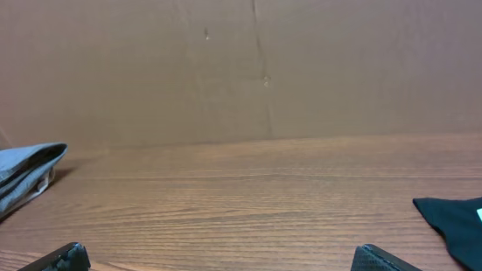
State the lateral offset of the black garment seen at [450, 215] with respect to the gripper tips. For the black garment: 268 millimetres right.
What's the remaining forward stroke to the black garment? Around 199 millimetres to go.
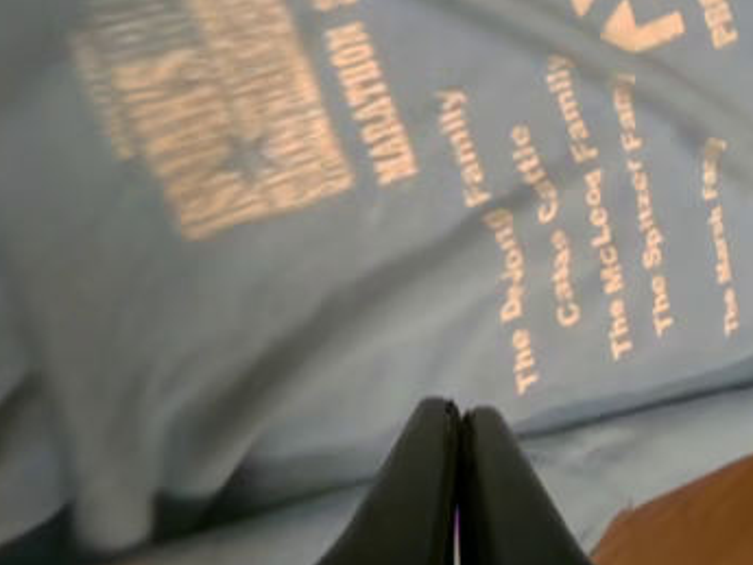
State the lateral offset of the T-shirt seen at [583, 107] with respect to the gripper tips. For the T-shirt: 41 millimetres right.
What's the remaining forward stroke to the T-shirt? Around 156 millimetres to go.
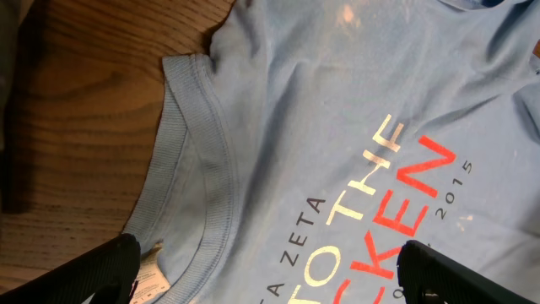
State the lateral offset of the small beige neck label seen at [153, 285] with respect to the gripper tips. For the small beige neck label seen at [153, 285]: 75 millimetres left.
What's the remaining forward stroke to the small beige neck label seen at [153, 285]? Around 49 millimetres to go.
